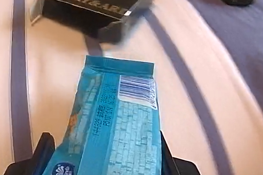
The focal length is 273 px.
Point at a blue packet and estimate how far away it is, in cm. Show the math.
Location: (111, 140)
Edge pixels: (64, 136), (161, 156)
Apparent size = sqrt((161 - 64)^2 + (156 - 136)^2) = 99 px
Actual size: about 3.6 cm
Distance = focal length * actual size / apparent size = 273 * 3.6 / 99 = 9.9 cm
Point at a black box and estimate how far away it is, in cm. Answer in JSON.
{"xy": [94, 0], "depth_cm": 19.6}
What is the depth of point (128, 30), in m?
0.202
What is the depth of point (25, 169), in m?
0.088
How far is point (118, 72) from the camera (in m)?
0.135
